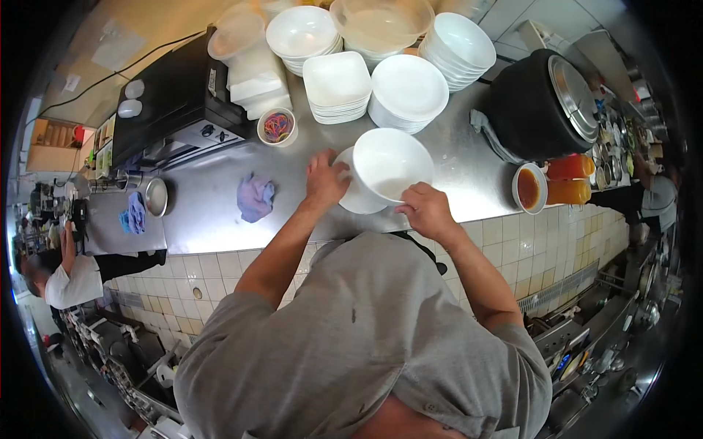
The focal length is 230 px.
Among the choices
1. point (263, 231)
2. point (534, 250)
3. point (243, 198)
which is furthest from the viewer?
point (534, 250)

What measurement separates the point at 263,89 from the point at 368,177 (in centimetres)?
36.2

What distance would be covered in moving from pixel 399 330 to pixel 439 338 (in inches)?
1.78

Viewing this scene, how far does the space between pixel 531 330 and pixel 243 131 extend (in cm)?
306.7

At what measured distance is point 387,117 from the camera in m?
0.549

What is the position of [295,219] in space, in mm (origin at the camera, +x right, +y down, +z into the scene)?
(-129, 3, 495)

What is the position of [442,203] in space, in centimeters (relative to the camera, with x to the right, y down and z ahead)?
(17.7, -2.9, 42.2)

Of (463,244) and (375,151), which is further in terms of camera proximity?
(375,151)

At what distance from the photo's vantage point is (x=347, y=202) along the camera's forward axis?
2.024 ft

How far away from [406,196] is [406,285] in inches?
7.59

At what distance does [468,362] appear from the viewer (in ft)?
0.578

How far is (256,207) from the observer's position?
0.619 meters

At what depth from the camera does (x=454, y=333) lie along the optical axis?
0.699ft

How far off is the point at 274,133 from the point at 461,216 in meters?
0.602

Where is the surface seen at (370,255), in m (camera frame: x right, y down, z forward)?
(0.029, 0.061, 0.368)

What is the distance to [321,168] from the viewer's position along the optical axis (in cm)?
55.4

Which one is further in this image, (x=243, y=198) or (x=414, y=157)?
(x=243, y=198)

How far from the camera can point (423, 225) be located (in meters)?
0.426

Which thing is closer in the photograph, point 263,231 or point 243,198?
point 243,198

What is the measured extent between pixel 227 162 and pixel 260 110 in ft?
0.665

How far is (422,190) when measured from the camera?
0.423 metres

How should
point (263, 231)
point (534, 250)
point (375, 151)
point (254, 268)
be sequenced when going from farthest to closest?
point (534, 250) → point (263, 231) → point (375, 151) → point (254, 268)

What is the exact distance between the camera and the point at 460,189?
646 mm
